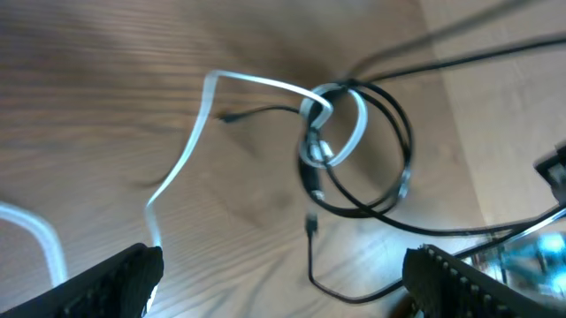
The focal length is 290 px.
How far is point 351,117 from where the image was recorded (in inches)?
20.06

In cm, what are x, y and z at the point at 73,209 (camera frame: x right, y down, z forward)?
(-17.5, 4.2, 23.5)

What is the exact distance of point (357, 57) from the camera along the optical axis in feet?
1.832

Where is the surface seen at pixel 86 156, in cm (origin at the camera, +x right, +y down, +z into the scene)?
(-17.3, -0.2, 24.7)

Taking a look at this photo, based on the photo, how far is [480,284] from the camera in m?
0.067

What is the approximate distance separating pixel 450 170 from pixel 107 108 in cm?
78.3

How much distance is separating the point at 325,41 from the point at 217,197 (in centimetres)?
34.0

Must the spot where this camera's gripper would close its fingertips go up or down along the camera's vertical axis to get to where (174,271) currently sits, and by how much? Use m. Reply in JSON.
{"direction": "down", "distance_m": 0.075}

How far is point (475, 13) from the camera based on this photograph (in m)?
0.754

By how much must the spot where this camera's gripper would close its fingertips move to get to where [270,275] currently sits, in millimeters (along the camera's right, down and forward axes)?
(-17, 106, 250)

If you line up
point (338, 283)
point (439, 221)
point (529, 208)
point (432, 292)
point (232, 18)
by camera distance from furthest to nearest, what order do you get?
point (529, 208), point (439, 221), point (338, 283), point (232, 18), point (432, 292)

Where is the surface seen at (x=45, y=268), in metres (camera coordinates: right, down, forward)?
(-0.184, 0.084, 0.218)

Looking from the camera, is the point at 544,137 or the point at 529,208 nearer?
the point at 544,137

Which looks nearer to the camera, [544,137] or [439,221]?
[439,221]

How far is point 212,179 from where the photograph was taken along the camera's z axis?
0.320 m

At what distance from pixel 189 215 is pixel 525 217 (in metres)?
0.904

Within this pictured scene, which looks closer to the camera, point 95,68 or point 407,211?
point 95,68

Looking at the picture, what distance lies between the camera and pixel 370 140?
0.537 m

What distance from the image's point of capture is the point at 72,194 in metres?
0.236

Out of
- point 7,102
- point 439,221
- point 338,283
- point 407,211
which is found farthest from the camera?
point 439,221

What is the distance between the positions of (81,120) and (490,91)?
0.912 meters

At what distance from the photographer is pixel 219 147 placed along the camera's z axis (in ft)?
1.091

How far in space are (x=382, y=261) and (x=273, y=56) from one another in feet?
1.251

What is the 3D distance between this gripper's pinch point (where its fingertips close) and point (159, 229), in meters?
0.219

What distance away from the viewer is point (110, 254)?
24.6cm

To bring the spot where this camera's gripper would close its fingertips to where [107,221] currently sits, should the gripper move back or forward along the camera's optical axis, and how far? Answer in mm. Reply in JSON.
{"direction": "forward", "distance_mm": 154}

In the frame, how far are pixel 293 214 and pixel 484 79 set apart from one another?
72.0 centimetres
